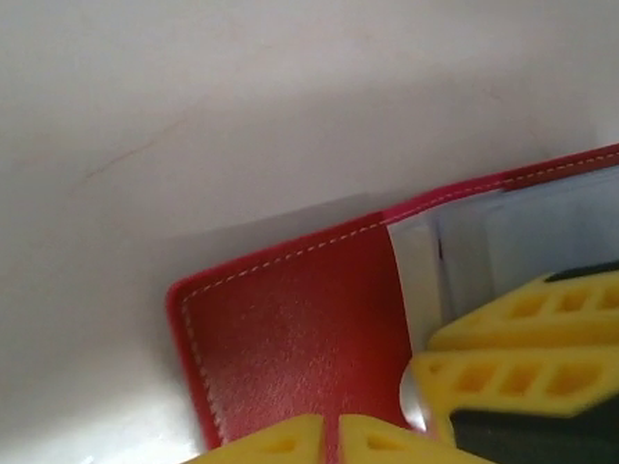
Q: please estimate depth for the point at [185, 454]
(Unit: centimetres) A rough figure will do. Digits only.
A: 13
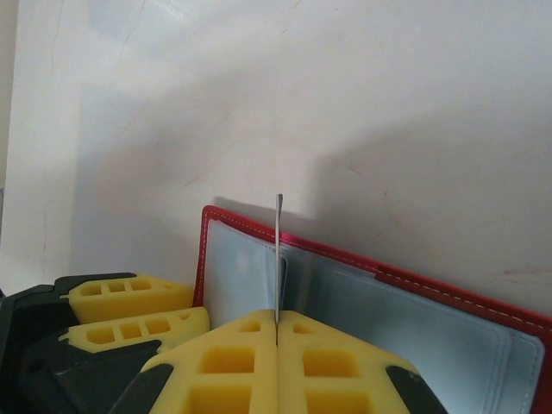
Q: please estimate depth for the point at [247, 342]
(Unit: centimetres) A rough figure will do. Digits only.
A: 7
